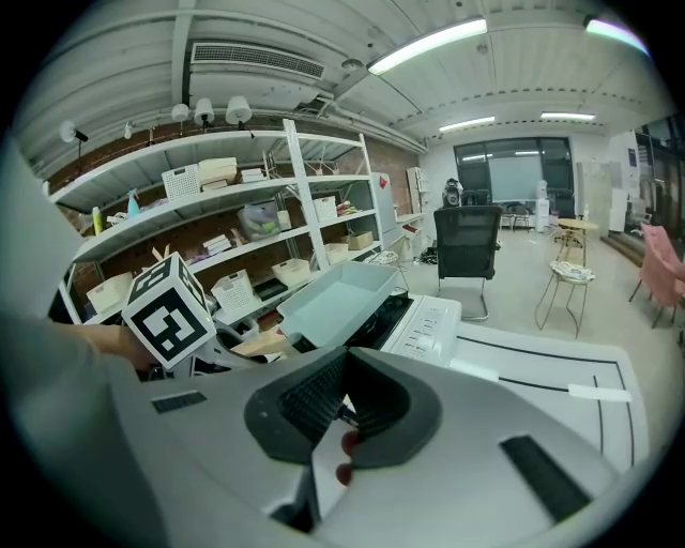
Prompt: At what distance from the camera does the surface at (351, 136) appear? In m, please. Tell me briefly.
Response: 2.45 m or so.

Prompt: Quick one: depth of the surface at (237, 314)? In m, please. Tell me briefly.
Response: It's roughly 1.03 m from the lens.

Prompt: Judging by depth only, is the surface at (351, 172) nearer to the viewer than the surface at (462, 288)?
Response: No.

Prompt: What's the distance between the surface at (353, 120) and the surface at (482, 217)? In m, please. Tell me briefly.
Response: Roughly 2.48 m in a straight line.

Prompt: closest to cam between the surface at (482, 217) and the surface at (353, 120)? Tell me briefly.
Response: Pretty sure it's the surface at (482, 217).

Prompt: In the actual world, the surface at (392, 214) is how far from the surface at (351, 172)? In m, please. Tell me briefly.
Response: Just about 1.04 m.

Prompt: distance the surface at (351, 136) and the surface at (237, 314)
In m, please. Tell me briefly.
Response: Around 3.22 m.

